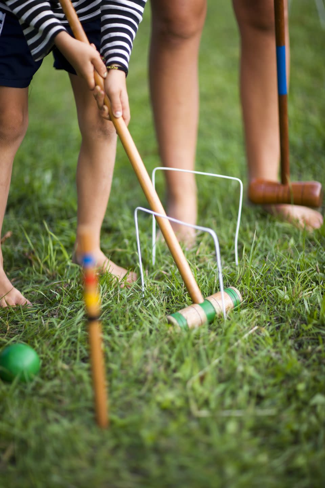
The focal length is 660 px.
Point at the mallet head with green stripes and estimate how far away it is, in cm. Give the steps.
Pixel: (206, 310)
Edges: (170, 324), (240, 295)
Apparent span = sqrt((240 - 170)^2 + (324 - 295)^2) = 76 px
True span: about 17.0 cm
Depth = focal length * true span / apparent span = 660 * 17.0 / 76 = 147.6 cm
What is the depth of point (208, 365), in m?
1.39
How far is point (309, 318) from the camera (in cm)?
152.0
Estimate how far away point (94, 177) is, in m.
1.71
